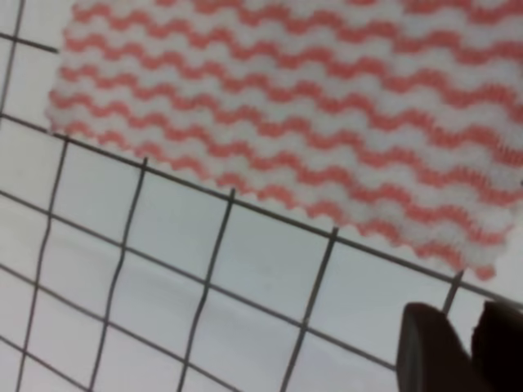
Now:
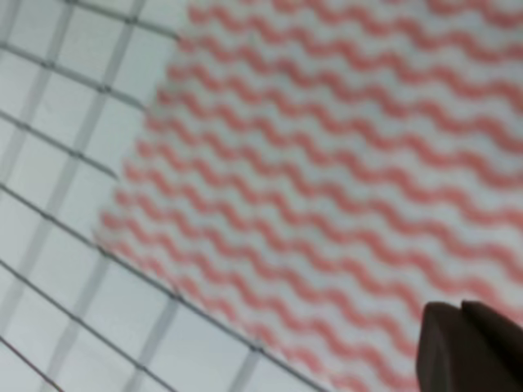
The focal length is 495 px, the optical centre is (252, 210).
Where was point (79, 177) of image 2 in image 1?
[22, 64]
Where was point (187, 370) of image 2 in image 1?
[167, 230]
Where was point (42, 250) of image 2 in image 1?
[0, 148]
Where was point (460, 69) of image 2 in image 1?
out of view
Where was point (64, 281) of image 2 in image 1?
[29, 174]
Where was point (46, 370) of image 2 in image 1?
[27, 267]
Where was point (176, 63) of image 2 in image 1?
out of view
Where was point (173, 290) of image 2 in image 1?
[139, 155]
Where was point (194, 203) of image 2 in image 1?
[145, 61]
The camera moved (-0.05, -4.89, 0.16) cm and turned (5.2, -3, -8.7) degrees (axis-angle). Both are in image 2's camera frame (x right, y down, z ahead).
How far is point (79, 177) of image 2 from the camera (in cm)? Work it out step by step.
In image 1: (22, 64)
Lens distortion: small
Without the rotation = (22, 64) rotated by (-5.2, 3, 8.7) degrees = (78, 85)
Disparity in y = 85 - 177 = -92 px
Pixels from centre = 85 - 210 = -125 px
Depth = (focal length * move down - pixels from centre * move ahead) / disparity = (495 * (-4.89) - (-125) * 0.16) / (-92) = (-2420.55 - (-20)) / (-92) = -2400.55 / (-92) = 26.1 cm
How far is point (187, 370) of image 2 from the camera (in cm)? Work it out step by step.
In image 1: (167, 230)
Lens distortion: small
Without the rotation = (167, 230) rotated by (-5.2, 3, 8.7) degrees = (187, 264)
Disparity in y = 264 - 370 = -106 px
Pixels from centre = 264 - 210 = 54 px
Depth = (focal length * move down - pixels from centre * move ahead) / disparity = (495 * (-4.89) - 54 * 0.16) / (-106) = (-2420.55 - 8.64) / (-106) = -2429.19 / (-106) = 22.9 cm
